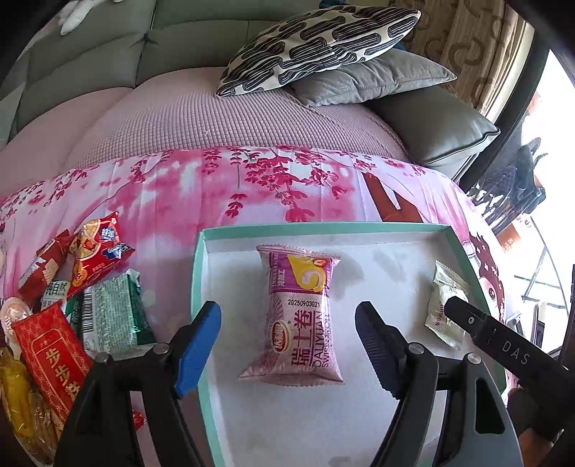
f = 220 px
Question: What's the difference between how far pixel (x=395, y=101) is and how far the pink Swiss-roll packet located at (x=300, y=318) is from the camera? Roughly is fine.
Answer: 266 millimetres.

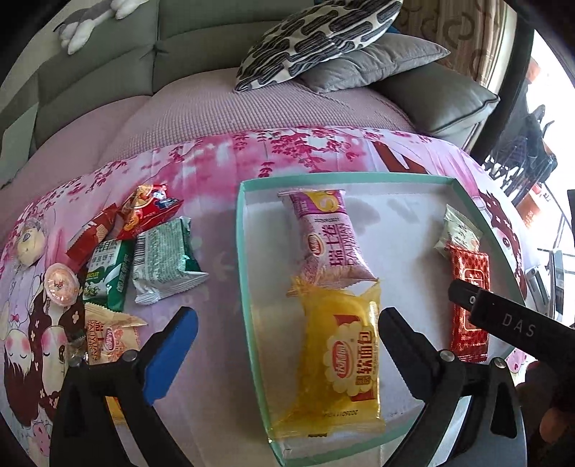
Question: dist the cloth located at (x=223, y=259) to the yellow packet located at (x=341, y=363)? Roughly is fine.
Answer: 129 millimetres.

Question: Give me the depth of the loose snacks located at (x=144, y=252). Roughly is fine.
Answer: 159 millimetres.

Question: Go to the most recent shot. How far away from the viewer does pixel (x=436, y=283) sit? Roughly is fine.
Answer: 178 millimetres.

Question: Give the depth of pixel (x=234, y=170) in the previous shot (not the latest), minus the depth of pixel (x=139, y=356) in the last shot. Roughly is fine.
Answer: 174 millimetres.

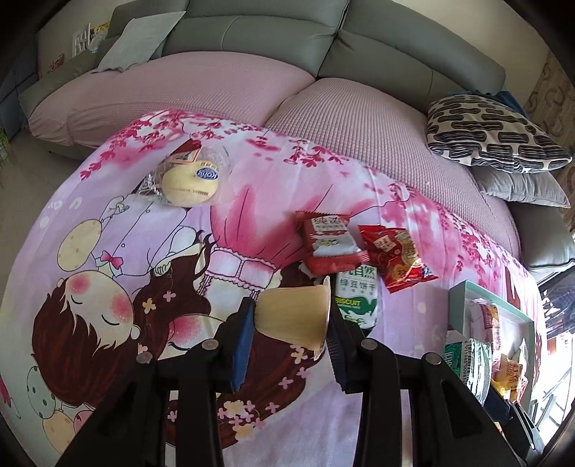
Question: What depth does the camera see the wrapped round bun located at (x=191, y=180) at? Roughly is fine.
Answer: 169 millimetres.

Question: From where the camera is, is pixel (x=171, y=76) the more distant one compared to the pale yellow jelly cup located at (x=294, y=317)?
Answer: Yes.

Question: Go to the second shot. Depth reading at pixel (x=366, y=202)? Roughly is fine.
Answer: 228 millimetres.

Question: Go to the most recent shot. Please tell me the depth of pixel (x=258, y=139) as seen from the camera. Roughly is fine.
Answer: 290 millimetres.

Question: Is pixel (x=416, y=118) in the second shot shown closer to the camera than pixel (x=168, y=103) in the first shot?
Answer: No.

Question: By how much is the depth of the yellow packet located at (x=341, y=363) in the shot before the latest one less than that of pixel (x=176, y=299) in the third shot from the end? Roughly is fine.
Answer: 51 millimetres.

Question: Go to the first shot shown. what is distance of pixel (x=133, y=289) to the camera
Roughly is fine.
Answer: 128 millimetres.

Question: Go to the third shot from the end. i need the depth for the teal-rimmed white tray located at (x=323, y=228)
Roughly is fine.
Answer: 185 millimetres.

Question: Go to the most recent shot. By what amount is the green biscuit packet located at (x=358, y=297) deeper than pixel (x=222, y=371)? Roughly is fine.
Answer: 107 millimetres.

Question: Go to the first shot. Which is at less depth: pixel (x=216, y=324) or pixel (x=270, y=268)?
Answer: Pixel (x=216, y=324).

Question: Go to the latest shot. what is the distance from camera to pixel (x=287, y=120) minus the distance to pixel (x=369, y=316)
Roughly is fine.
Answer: 202 millimetres.

